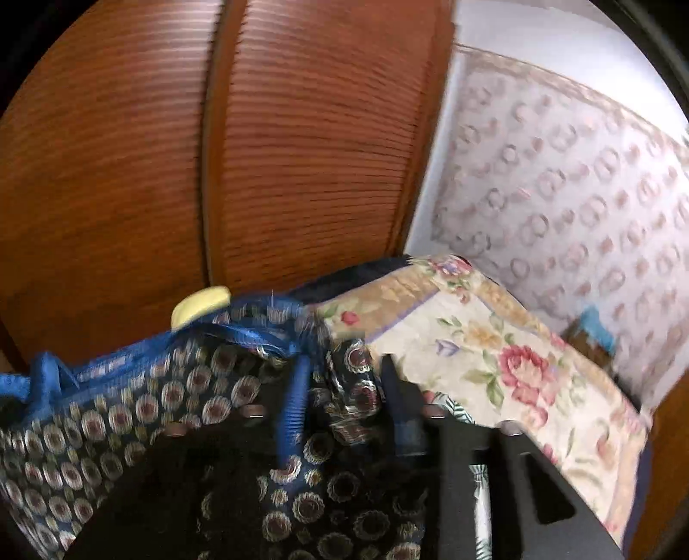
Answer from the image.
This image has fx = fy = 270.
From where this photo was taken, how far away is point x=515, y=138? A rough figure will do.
About 1146 mm from the camera.
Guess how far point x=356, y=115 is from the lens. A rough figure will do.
The camera is 738 mm from point x=356, y=115.
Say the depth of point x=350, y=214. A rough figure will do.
The depth is 1015 mm.
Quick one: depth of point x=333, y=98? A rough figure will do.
I'd estimate 645 mm.
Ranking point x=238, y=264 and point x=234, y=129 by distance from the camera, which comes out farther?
Looks like point x=238, y=264.
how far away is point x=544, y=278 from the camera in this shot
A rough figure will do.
1277 mm or so.
